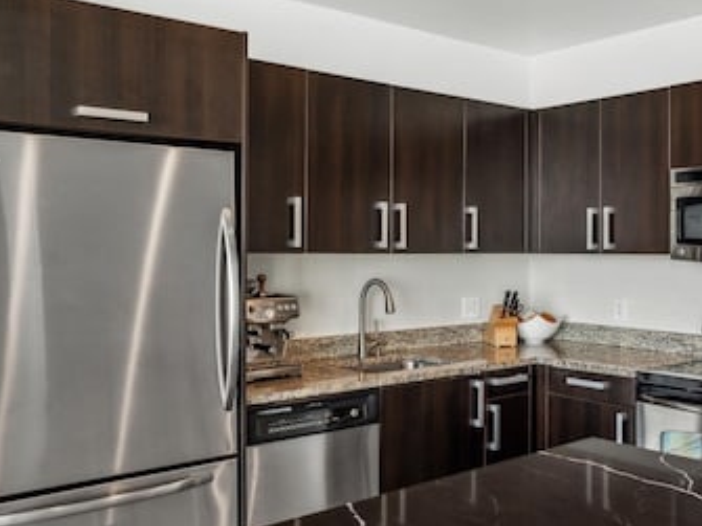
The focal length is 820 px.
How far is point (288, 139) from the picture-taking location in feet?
11.1

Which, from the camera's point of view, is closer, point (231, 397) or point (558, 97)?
point (231, 397)

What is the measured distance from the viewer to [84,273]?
2526mm

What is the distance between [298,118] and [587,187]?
152 centimetres

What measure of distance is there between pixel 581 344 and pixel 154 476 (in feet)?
8.16

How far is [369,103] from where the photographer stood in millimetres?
3649

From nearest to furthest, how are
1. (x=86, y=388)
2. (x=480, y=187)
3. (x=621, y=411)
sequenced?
(x=86, y=388) → (x=621, y=411) → (x=480, y=187)

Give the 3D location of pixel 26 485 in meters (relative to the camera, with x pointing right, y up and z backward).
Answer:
(-0.89, -0.62, -2.45)

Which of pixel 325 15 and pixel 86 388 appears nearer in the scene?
pixel 86 388

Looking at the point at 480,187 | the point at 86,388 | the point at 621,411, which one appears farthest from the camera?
the point at 480,187

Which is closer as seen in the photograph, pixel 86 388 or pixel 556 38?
pixel 86 388

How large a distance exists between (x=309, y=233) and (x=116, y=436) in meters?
1.19

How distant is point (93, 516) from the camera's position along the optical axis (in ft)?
8.40

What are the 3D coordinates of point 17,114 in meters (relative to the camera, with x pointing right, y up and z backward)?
(-0.91, 0.42, -2.42)

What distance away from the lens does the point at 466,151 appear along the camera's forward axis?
402cm

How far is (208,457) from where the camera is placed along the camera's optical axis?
277 centimetres

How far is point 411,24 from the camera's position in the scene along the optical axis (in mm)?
4129

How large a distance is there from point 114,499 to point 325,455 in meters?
0.83

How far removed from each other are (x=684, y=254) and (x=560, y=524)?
2374mm

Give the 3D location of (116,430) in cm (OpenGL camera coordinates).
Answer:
(-69, -50, -260)

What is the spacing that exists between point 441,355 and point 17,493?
215 cm

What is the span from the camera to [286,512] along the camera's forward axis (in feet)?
10.0

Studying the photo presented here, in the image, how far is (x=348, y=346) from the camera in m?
3.99
